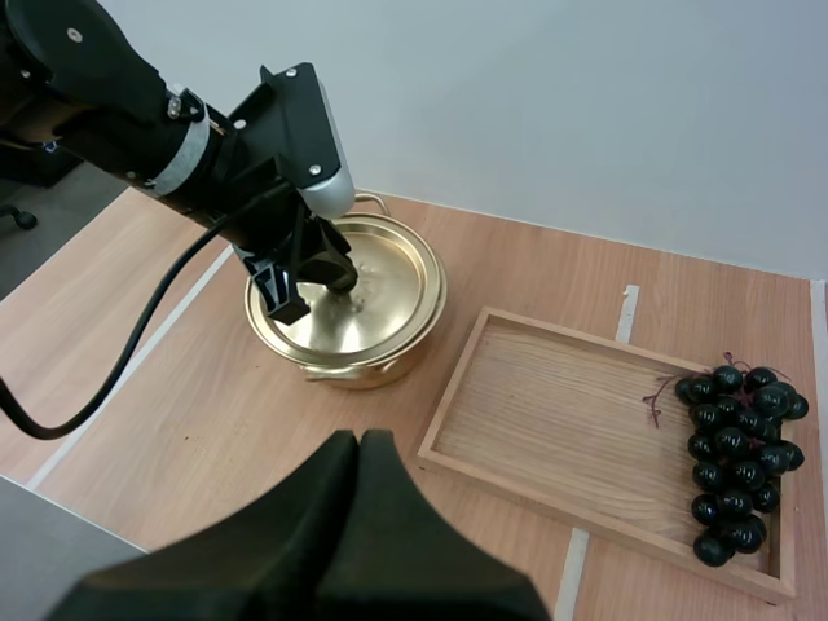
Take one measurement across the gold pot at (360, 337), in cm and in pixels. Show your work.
Actual size ≈ 16.2 cm
Edge pixels: (288, 358), (428, 246)
Size in pixels = √((428 − 288)² + (358 − 246)²) = 179 px
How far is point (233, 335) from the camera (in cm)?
51.7
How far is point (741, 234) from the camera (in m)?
0.480
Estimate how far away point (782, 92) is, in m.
0.374
